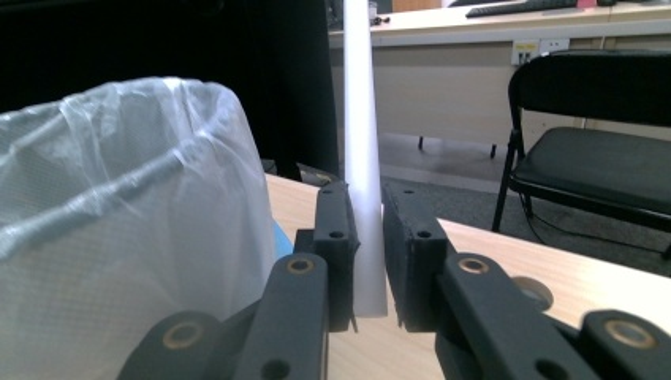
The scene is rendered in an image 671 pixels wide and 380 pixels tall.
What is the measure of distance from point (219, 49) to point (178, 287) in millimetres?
1614

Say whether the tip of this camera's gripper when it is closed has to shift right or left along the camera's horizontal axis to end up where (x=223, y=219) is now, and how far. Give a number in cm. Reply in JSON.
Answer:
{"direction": "left", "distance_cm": 6.0}

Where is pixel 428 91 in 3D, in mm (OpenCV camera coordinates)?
(431, -455, 1588)

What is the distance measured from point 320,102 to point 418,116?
1.674ft

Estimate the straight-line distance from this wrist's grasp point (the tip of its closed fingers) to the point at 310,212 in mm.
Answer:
462

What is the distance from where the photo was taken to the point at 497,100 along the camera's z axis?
1.436 meters

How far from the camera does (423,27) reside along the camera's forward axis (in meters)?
1.447

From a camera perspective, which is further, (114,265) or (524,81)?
(524,81)

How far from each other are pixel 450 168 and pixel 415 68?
605mm

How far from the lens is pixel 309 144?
5.420ft

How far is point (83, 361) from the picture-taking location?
0.417 ft

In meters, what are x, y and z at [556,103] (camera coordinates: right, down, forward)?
(0.543, -0.210, 0.838)

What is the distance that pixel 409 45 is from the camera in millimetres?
1512

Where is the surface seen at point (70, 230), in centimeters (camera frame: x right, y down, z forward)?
(-8.8, 1.4, 11.3)

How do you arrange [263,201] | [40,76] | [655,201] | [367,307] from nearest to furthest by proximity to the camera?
[367,307] → [263,201] → [655,201] → [40,76]

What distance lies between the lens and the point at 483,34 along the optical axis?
1.315 metres

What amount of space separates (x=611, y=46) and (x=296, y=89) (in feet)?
3.786

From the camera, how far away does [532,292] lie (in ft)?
1.222

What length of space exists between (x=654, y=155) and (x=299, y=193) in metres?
0.993

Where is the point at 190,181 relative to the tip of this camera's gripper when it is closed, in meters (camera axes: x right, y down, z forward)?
(-0.069, -0.010, 0.032)

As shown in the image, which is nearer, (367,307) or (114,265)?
(367,307)

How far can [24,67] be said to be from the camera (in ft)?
3.216

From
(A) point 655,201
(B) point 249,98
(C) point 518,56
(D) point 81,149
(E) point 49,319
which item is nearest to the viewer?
(E) point 49,319

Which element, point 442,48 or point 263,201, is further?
point 442,48

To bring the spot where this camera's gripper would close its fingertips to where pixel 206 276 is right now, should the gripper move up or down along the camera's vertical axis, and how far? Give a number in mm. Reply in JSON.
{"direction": "down", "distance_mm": 32}

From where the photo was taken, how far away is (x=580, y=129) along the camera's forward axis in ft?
3.711

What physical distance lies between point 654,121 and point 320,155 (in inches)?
46.95
